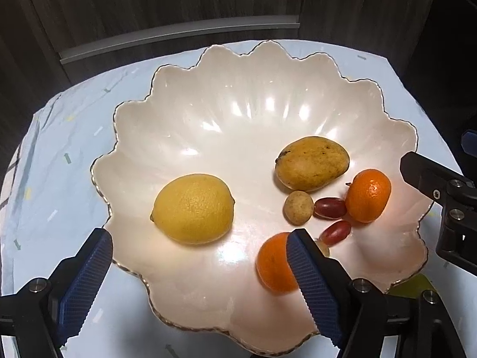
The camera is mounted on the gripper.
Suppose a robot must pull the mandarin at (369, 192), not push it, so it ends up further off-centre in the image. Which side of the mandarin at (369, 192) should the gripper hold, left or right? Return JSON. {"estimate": "right"}
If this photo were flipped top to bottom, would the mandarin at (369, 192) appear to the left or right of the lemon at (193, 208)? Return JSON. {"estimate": "right"}
